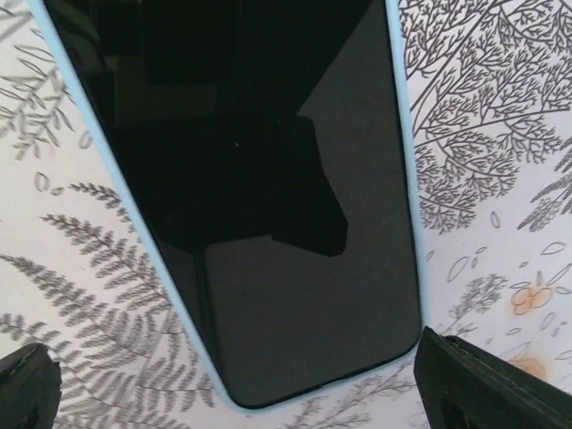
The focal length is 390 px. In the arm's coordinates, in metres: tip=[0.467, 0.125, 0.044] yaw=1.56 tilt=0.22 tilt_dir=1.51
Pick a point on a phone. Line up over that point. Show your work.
Phone: at (239, 93)
Going straight down, the gripper lands at: (225, 293)
Gap right in the image ≈ 0.006 m
Gap up in the image ≈ 0.058 m
Image right, in the arm's axes = (cos(yaw), sin(yaw)) = (cos(1.56), sin(1.56)) = (0.011, 1.000)
Image up, in the arm's axes = (-sin(yaw), cos(yaw)) = (-1.000, 0.011)
Move = gap right · image right + gap up · image up = 0.006 · (0.011, 1.000) + 0.058 · (-1.000, 0.011) = (-0.058, 0.007) m
Goal = tip + move = (0.467, 0.125) + (-0.058, 0.007) = (0.409, 0.132) m
Distance to move = √((-0.058)² + 0.007²) = 0.058 m
Lined up before the move (within 0.02 m)? 0.058 ≥ 0.02, so no
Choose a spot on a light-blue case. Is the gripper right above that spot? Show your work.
Light-blue case: at (94, 127)
Going straight down, the gripper lands at: (225, 293)
Gap right in the image ≈ -0.030 m
Gap up in the image ≈ 0.053 m
Image right, in the arm's axes = (cos(yaw), sin(yaw)) = (cos(1.56), sin(1.56)) = (0.011, 1.000)
Image up, in the arm's axes = (-sin(yaw), cos(yaw)) = (-1.000, 0.011)
Move = gap right · image right + gap up · image up = -0.030 · (0.011, 1.000) + 0.053 · (-1.000, 0.011) = (-0.053, -0.029) m
Goal = tip + move = (0.467, 0.125) + (-0.053, -0.029) = (0.414, 0.096) m
Distance to move = √((-0.053)² + (-0.029)²) = 0.060 m
Lined up (within 0.02 m)? 0.060 ≥ 0.02, so no
